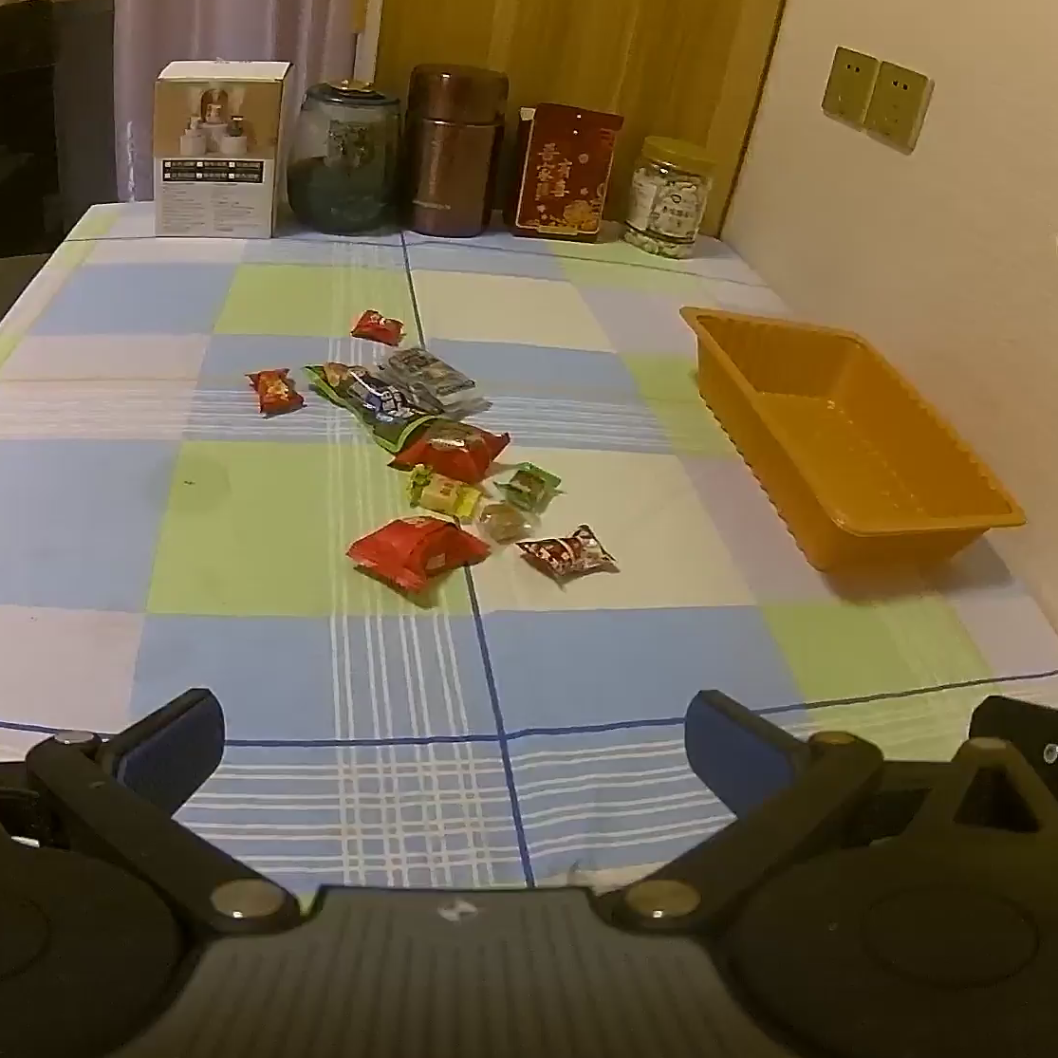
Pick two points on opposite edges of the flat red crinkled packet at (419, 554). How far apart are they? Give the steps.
Actual size ~ 3.9 cm
Edge pixels: (400, 518), (434, 581)
Size in pixels = sqrt((434 - 400)**2 + (581 - 518)**2) = 72 px
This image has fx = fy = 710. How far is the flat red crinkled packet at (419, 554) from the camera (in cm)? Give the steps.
Distance from the camera = focal length * actual size / size in pixels = 710 * 3.9 / 72 = 38.5 cm
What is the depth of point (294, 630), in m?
0.351
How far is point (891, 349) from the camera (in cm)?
60.9
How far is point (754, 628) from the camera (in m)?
0.389
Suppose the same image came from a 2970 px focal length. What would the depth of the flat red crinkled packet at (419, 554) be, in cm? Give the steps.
Distance from the camera = focal length * actual size / size in pixels = 2970 * 3.9 / 72 = 160.9 cm
